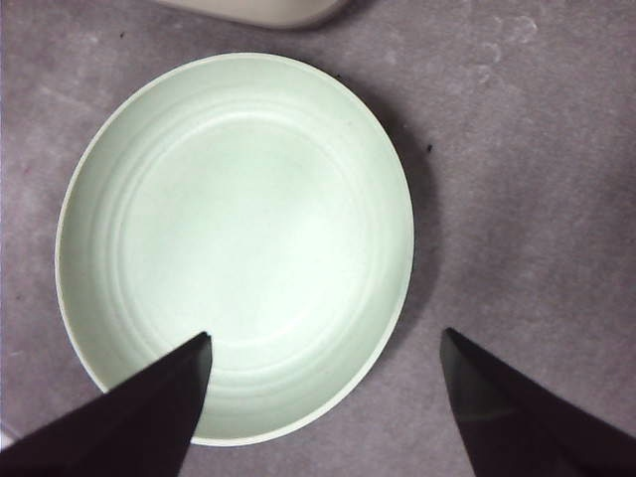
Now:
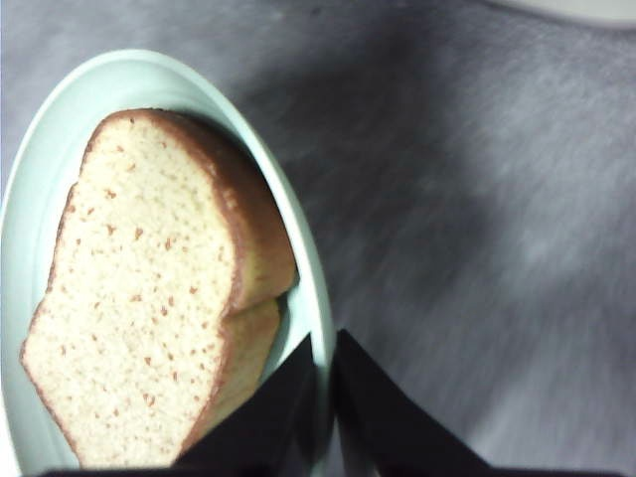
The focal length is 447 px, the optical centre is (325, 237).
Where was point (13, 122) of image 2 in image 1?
out of view
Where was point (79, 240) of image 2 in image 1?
out of view
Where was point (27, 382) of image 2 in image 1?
out of view
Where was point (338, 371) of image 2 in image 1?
on the gripper
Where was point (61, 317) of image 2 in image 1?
out of view
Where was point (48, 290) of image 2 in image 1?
out of view
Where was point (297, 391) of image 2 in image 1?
on the gripper
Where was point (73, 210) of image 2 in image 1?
out of view
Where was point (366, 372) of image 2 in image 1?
on the gripper
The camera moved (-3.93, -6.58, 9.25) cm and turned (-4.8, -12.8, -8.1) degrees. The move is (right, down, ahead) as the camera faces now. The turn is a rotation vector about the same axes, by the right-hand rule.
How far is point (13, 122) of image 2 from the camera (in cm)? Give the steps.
Match in image 1: out of view, so can't triangulate
Depth: about 31.4 cm
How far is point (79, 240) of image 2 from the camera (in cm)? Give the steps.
Match in image 1: out of view, so can't triangulate
Depth: about 18.0 cm
